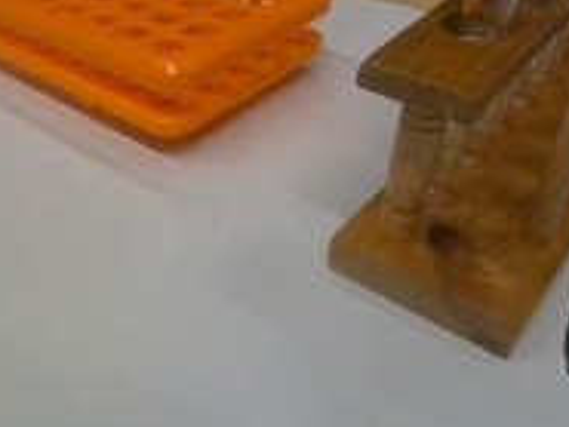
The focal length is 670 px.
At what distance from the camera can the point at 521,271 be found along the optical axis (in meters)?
0.24

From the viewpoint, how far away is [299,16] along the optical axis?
328 mm

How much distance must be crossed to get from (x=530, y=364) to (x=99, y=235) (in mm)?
158

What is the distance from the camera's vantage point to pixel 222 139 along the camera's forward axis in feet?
1.05

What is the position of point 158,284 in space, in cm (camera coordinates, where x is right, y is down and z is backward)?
(-4.6, 2.6, -24.2)

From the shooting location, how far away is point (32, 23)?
12.29 inches

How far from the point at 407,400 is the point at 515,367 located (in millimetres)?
38

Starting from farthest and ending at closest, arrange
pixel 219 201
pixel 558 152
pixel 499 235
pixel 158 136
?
1. pixel 158 136
2. pixel 219 201
3. pixel 499 235
4. pixel 558 152

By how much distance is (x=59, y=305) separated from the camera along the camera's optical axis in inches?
9.07

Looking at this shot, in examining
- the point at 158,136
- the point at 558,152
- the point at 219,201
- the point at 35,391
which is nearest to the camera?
the point at 35,391

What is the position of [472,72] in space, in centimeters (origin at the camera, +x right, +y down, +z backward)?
(5.2, -4.0, -19.9)

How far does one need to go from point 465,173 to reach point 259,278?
0.10 metres

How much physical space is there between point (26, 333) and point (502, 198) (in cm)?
18.4

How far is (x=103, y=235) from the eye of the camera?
0.26 meters

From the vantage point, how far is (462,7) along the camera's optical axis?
0.23 metres

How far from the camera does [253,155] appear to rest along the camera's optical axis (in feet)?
1.02

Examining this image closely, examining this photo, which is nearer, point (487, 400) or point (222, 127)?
point (487, 400)

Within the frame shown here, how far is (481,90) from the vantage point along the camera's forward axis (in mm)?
191

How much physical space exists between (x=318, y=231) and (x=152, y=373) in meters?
0.09

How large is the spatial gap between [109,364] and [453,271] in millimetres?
119

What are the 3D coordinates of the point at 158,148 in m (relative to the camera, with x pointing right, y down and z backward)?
(-0.060, -0.030, -0.310)

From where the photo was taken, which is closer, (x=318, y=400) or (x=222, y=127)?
(x=318, y=400)
